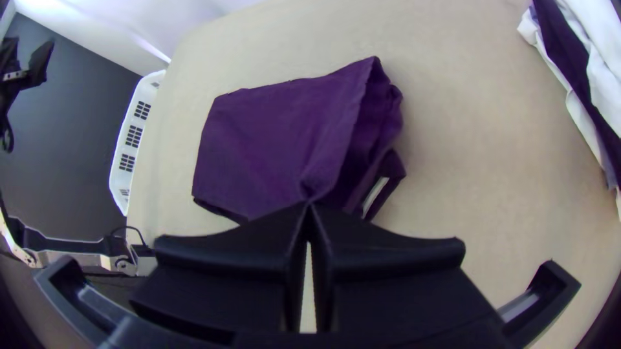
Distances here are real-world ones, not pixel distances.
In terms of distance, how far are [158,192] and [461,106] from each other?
608mm

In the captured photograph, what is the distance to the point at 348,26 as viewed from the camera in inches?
11.68

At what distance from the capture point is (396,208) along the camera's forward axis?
0.205m

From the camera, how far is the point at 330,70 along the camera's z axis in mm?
287

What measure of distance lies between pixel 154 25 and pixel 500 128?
3.578 ft

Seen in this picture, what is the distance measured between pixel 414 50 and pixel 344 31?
0.367ft

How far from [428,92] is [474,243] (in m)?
0.173

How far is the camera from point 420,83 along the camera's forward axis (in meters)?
0.229

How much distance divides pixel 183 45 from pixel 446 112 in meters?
0.756

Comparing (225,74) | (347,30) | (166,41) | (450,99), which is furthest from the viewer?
(166,41)

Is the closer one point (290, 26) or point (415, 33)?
point (415, 33)

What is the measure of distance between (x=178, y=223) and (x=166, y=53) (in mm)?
958

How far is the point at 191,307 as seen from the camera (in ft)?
0.098

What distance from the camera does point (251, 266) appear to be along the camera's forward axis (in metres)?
0.040

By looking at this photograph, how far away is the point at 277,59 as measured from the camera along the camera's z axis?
13.64 inches

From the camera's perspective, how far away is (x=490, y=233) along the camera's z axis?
0.511 ft

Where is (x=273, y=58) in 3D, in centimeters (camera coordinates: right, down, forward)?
(-6.4, -15.2, 35.1)

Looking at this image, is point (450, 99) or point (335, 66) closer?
point (450, 99)

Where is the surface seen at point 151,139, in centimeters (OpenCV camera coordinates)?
(-46.3, -2.4, 52.5)

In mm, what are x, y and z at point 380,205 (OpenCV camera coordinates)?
(62, 52, 190)

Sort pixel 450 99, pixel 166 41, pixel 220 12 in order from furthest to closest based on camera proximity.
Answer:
pixel 166 41 → pixel 220 12 → pixel 450 99

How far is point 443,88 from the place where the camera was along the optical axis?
215 mm

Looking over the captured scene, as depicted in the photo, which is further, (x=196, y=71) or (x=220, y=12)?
(x=220, y=12)
